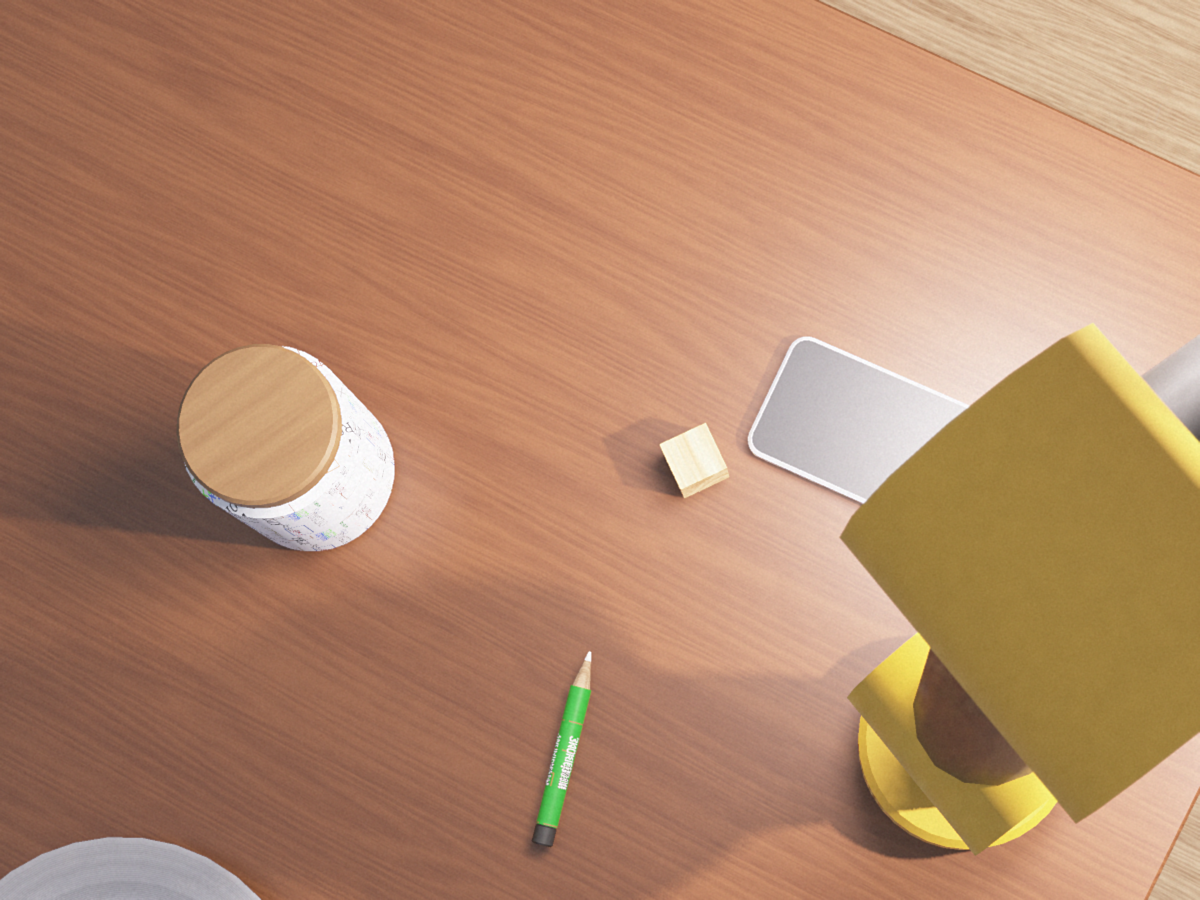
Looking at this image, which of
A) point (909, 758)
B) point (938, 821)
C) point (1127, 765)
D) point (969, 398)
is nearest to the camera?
point (1127, 765)

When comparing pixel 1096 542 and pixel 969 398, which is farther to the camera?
pixel 969 398

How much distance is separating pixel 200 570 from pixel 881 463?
0.38m

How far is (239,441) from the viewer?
44.83 inches

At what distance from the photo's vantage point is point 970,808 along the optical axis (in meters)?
1.00

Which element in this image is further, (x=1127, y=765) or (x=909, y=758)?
(x=909, y=758)

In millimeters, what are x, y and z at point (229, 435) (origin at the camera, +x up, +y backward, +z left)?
(7, -1140, 185)

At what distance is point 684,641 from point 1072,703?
70.7 centimetres

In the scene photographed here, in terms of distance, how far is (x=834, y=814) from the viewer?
1206 millimetres

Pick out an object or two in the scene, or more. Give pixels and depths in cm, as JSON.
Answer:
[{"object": "jar", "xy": [284, 447], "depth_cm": 113.6}]

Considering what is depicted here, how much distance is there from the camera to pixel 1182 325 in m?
1.24

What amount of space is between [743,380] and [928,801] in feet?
0.83

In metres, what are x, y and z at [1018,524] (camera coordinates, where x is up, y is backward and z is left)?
(-0.017, -0.530, -0.097)

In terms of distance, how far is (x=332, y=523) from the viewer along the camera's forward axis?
1.21 metres

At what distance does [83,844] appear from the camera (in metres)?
1.22

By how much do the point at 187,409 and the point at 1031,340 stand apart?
0.46 metres

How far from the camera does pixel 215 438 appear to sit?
1140 mm

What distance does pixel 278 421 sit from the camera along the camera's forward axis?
1.14 metres
